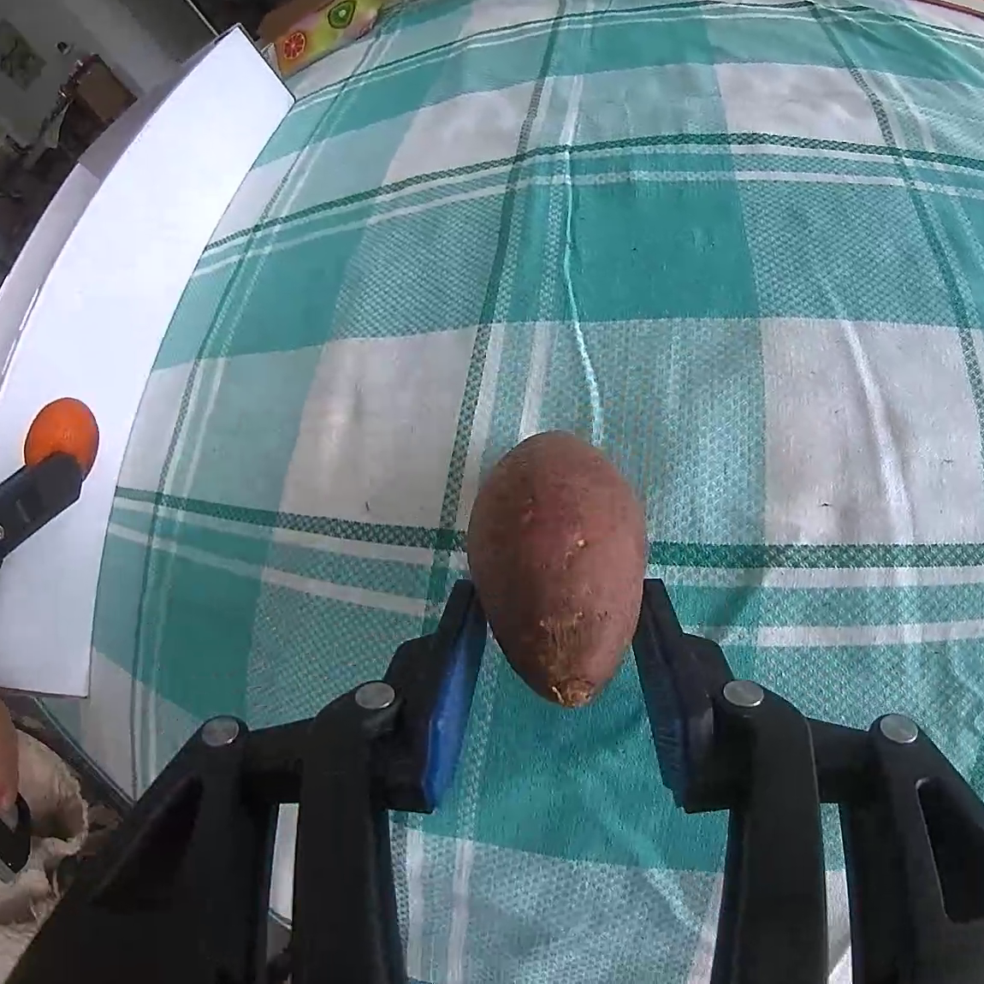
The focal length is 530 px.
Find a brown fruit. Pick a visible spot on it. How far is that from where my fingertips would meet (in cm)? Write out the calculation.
Where the fingertips would meet: at (560, 605), depth ≈ 12.9 cm
Brown fruit: at (554, 534), depth ≈ 9.7 cm
Forward = object depth - fingertip depth = 9.7 - 12.9 = -3.2 cm
Right of the fingertips ≈ -0.1 cm
Down from the fingertips ≈ -2.3 cm
Distance = √(forward² + right² + down²) = √((-3.2)² + (-0.1)² + (-2.3)²) = 3.9 cm
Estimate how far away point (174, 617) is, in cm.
19.1
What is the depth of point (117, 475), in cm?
23.9
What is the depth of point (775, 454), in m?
0.146
